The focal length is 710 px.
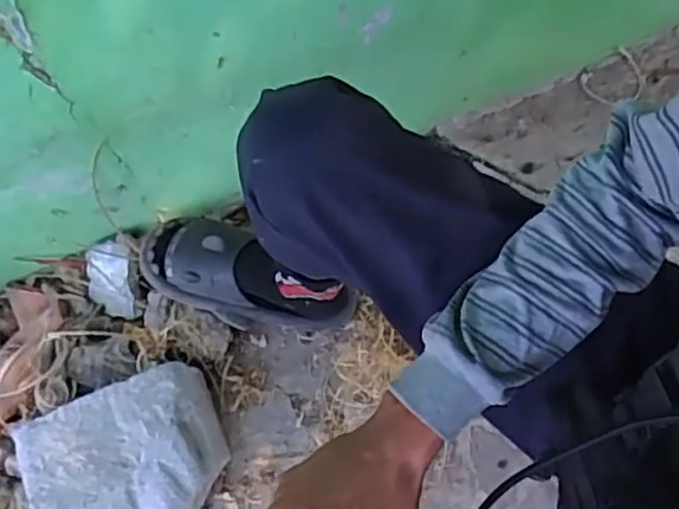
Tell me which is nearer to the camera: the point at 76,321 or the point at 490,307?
the point at 490,307

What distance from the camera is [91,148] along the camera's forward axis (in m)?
0.888

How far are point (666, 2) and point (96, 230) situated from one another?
0.862m

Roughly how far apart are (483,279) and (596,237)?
81mm

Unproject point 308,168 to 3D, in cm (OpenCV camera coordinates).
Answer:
(-2.1, -5.9, 49.7)

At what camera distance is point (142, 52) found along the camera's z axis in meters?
0.776

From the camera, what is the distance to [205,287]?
0.991m

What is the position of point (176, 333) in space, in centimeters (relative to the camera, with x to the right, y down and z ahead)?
(-22.1, 10.8, 101.0)

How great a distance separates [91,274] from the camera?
1059mm

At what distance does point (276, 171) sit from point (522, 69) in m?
0.630

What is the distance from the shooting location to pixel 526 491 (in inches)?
34.78

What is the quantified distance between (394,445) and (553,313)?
0.444 ft

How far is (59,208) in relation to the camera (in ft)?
3.213

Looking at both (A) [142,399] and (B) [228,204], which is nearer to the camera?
(A) [142,399]

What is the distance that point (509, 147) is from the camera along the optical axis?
3.417 feet

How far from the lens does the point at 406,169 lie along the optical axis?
1.653 ft

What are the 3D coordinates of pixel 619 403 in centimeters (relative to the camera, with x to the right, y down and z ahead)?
(17.1, 9.1, 42.0)

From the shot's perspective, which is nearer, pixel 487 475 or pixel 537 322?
pixel 537 322

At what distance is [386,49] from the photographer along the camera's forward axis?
0.893 metres

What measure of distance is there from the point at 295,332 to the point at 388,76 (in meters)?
0.377

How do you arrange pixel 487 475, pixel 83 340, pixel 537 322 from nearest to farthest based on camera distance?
1. pixel 537 322
2. pixel 487 475
3. pixel 83 340

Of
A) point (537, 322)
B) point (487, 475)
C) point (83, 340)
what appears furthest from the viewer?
point (83, 340)

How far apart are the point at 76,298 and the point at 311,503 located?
0.734 m
